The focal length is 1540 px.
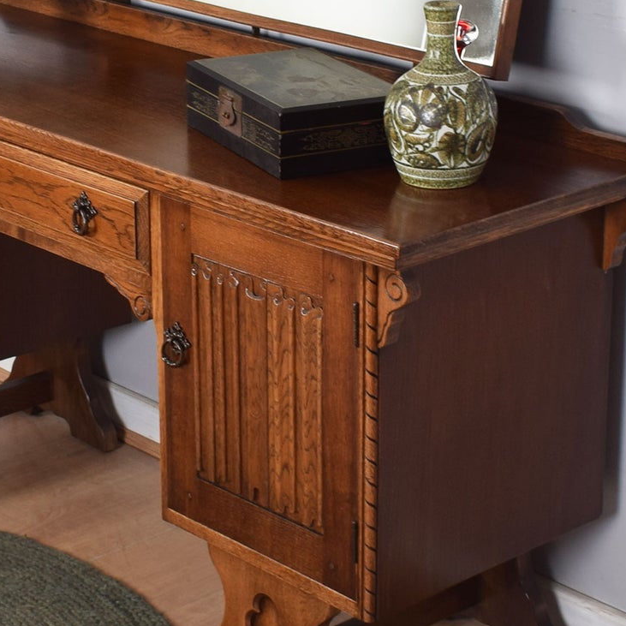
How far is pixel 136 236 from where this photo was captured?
225 cm

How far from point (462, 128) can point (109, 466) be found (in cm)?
149

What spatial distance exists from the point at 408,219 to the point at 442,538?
528 millimetres

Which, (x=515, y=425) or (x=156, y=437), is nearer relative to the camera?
(x=515, y=425)

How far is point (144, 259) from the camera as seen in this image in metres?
2.27

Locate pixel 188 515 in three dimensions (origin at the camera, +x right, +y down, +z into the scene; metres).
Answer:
(-0.19, 0.31, 2.38)

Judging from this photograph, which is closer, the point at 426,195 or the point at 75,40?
the point at 426,195

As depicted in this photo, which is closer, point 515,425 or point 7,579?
point 515,425

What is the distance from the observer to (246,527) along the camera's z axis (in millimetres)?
2292

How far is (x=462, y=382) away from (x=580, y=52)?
1.81ft

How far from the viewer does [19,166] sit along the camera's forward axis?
7.86 ft

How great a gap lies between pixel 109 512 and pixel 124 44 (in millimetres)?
924

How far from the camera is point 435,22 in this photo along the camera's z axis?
80.2 inches

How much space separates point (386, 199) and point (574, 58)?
1.59ft

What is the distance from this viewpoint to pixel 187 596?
278cm

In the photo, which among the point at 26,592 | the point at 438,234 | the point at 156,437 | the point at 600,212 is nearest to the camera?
the point at 438,234

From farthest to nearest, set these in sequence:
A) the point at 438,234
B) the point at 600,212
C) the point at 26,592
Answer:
the point at 26,592 → the point at 600,212 → the point at 438,234

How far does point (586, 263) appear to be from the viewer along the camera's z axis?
2299 millimetres

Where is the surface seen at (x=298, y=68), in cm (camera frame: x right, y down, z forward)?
(-2, -36, 225)

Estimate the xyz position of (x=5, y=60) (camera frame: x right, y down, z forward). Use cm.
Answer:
(-55, -45, 271)

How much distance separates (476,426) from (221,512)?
40 cm

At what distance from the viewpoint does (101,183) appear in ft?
7.43

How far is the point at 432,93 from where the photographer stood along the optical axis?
200 cm
